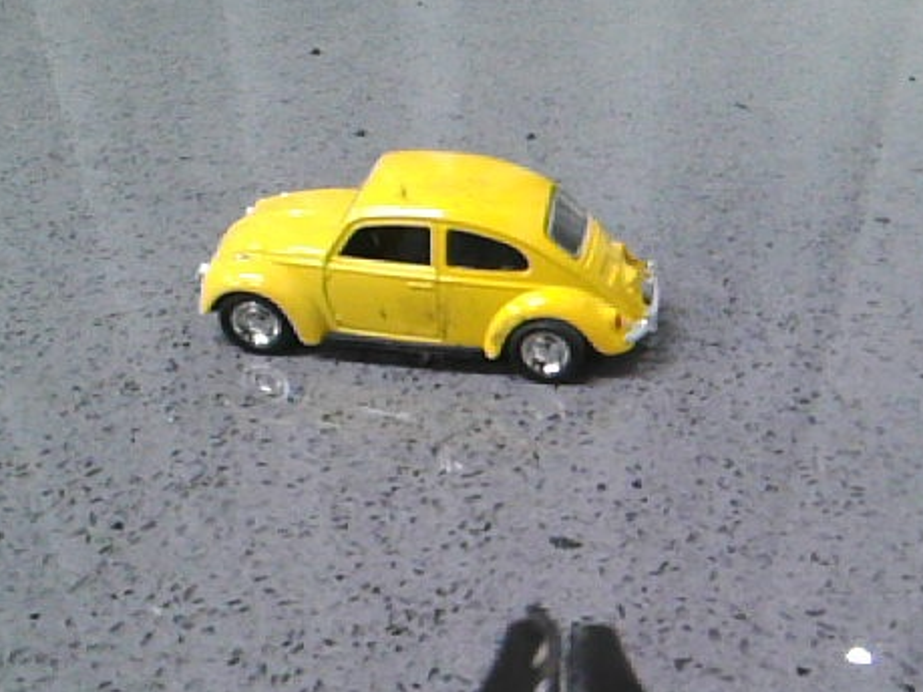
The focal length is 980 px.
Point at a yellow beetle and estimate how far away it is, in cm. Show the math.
Pixel: (431, 266)
Edges: (221, 237), (659, 283)
Span in the image = √((659 - 221)² + (283 - 237)²) = 440 px
Physical span ≈ 10.7 cm
Depth = focal length × physical span / span in the image = 980 × 10.7 / 440 = 23.8 cm
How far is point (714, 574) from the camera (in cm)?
18.7
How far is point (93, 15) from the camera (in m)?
0.441
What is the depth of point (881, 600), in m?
0.184
